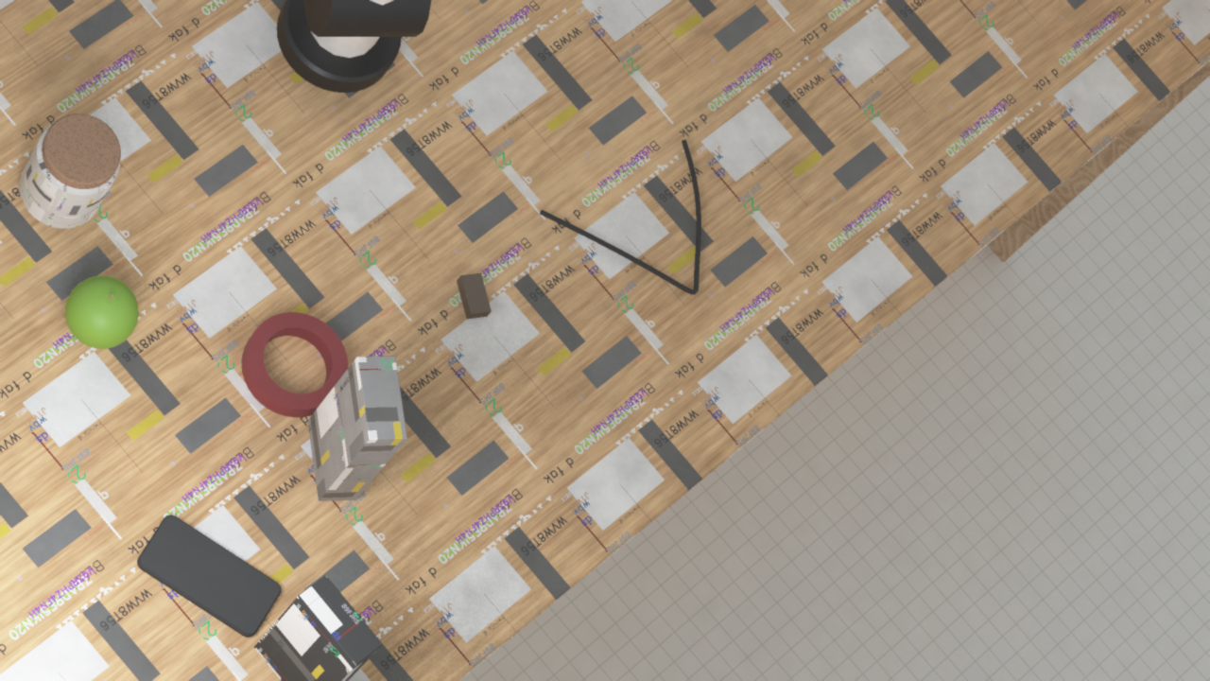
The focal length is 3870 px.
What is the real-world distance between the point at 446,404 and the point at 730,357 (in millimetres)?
346

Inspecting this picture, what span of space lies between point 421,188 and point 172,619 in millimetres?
590

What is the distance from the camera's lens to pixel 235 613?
3997 millimetres

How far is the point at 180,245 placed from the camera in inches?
163.10

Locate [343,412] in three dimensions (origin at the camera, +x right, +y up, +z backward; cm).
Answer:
(-27.0, -7.5, -400.1)

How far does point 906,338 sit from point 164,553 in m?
1.595

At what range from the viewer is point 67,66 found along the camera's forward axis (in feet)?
13.704

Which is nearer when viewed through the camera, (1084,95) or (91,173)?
(91,173)

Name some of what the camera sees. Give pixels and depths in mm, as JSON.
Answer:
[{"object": "box", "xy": [318, 637], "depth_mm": 3873}, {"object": "phone", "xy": [209, 576], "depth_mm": 4002}]

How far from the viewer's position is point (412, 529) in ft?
13.488

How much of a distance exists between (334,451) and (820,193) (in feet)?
2.398

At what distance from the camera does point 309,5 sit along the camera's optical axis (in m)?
4.204

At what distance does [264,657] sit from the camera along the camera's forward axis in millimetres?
3993

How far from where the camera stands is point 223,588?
4002 millimetres

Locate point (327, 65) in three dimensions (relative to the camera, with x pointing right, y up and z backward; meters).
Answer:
(-0.304, 0.301, -4.248)

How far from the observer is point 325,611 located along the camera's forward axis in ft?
12.647

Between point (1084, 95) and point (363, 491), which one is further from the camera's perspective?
point (1084, 95)

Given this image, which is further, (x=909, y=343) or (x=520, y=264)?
(x=909, y=343)
